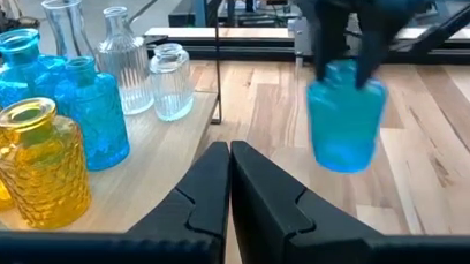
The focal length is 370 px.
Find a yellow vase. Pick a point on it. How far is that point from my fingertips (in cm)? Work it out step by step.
Where the fingertips would meet: at (232, 160), depth ≈ 11.0 cm
Yellow vase: at (38, 156), depth ≈ 29.1 cm
Forward = object depth - fingertip depth = 29.1 - 11.0 = 18.1 cm
Right of the fingertips ≈ -13.5 cm
Down from the fingertips ≈ 2.9 cm
Straight-line distance = √(forward² + right² + down²) = √(18.1² + (-13.5)² + 2.9²) = 22.8 cm
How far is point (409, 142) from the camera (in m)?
0.450
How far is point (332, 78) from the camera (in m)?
0.326
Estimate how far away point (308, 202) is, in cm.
6.8
